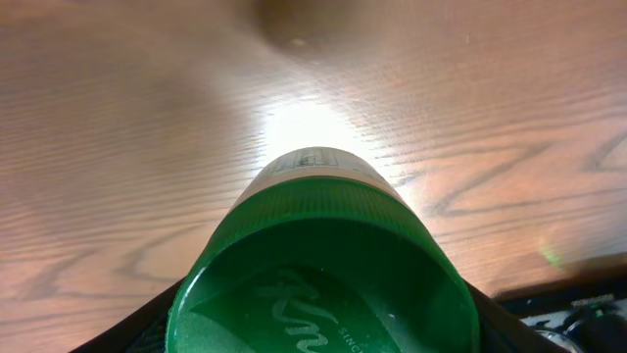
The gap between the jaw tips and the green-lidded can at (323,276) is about 0.034 meters.
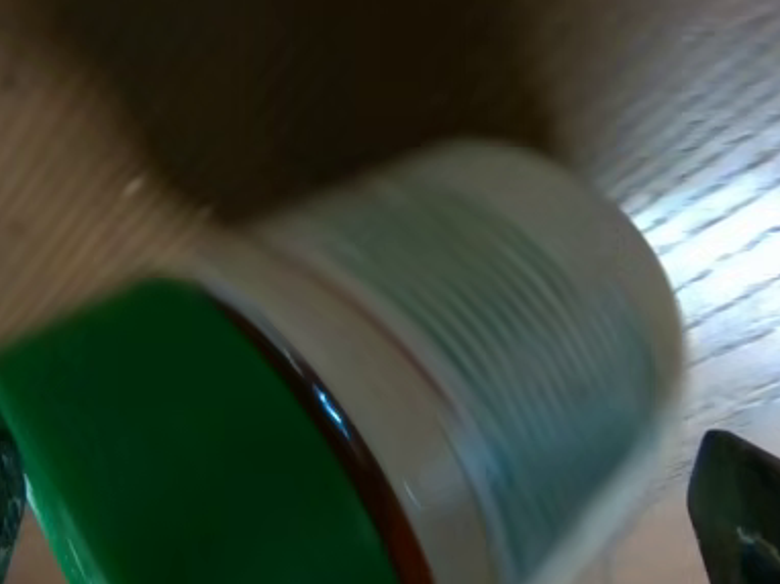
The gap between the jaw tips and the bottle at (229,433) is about 0.022 meters.
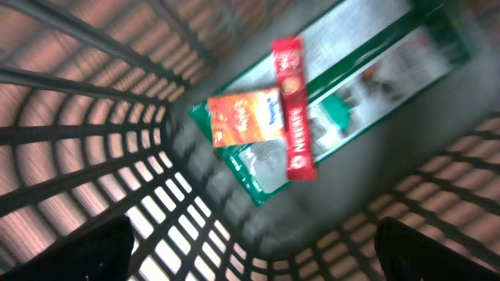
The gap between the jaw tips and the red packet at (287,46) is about 0.235 meters.
